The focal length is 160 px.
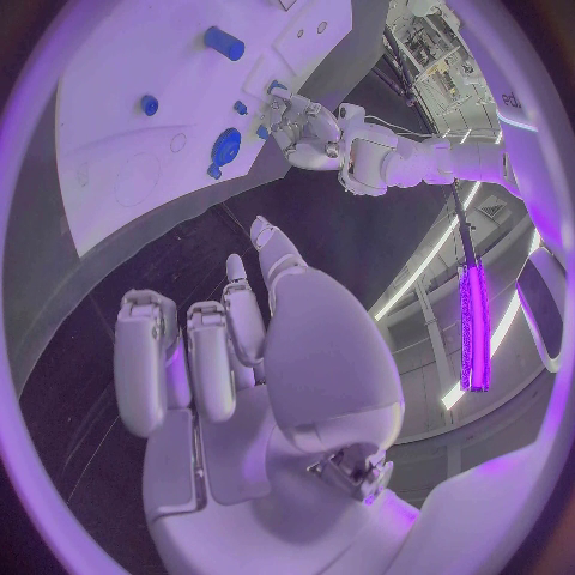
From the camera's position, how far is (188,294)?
692mm

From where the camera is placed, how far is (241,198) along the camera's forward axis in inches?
36.33

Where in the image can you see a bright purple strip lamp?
(470,325)

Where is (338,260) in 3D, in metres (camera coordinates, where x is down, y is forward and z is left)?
(-0.159, 1.146, -0.410)

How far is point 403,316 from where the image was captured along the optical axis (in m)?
2.585

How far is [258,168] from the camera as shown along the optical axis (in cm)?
43.7

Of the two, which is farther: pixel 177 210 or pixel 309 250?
pixel 309 250

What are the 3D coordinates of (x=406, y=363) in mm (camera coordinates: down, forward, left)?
(1011, 2098, -2049)

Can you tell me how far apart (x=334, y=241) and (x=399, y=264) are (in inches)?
24.40

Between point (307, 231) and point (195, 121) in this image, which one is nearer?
point (195, 121)

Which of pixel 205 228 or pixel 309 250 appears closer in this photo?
pixel 205 228

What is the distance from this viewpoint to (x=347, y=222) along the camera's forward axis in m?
1.054

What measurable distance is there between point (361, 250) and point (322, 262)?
1.018 feet

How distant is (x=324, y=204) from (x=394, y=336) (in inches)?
101.79

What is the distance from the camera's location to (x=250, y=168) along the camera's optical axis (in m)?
0.397

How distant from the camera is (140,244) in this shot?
0.210m

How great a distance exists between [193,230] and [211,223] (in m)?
0.108

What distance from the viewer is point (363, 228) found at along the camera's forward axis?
1064 mm
